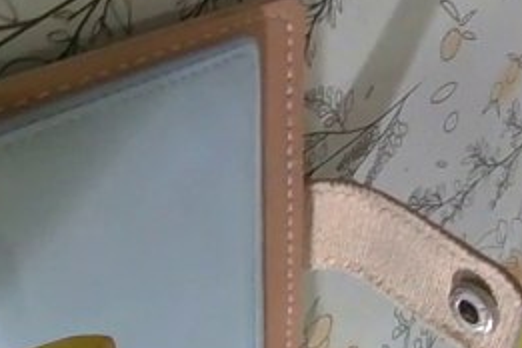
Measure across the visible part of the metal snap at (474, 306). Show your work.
Actual size ≈ 1.0 cm
Opposite edges: (456, 279), (490, 331)
Size in pixels = √((490 - 456)² + (331 - 279)²) = 62 px
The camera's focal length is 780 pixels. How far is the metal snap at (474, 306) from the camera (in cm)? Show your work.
Depth = focal length · actual size / size in pixels = 780 · 1.0 / 62 = 12.6 cm
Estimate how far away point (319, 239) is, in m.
0.157
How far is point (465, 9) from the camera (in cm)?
18.6
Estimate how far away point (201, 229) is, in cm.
12.2
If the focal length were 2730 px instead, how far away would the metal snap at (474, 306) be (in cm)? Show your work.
Depth = focal length · actual size / size in pixels = 2730 · 1.0 / 62 = 44.0 cm
